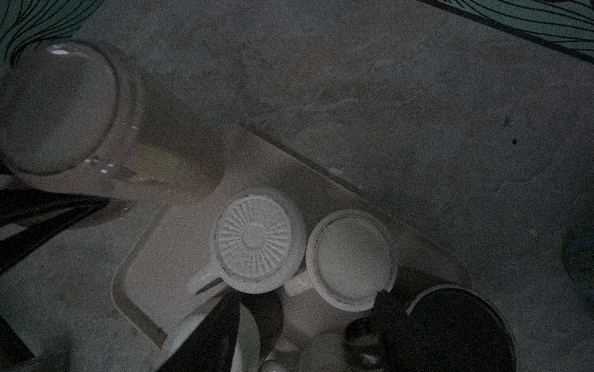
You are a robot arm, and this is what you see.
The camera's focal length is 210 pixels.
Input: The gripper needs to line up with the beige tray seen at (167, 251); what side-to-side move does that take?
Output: Left by 18.3 centimeters.
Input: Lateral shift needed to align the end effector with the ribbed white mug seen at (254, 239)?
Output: Left by 4.4 centimeters.
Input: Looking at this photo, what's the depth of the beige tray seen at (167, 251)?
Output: 28.1 centimeters.
